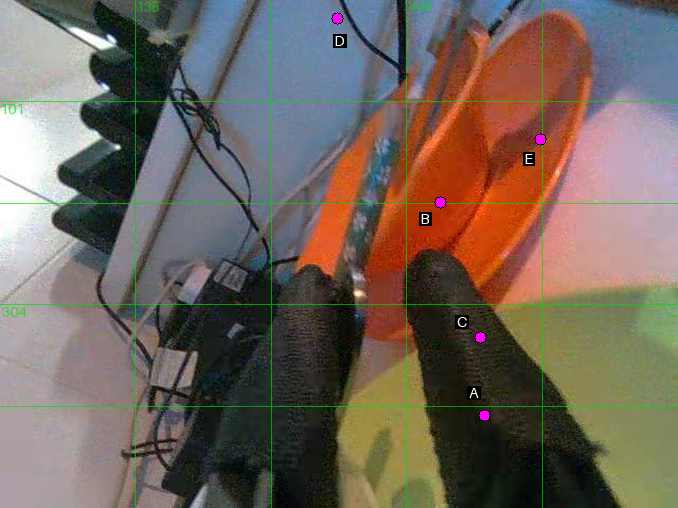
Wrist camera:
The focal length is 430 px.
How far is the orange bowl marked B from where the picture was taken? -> 212 millimeters
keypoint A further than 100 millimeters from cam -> no
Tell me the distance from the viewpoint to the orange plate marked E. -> 211 millimeters
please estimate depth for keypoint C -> 71 millimeters
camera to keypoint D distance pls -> 367 millimeters
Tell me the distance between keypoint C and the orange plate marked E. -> 176 millimeters
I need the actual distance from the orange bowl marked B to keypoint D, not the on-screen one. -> 245 millimeters
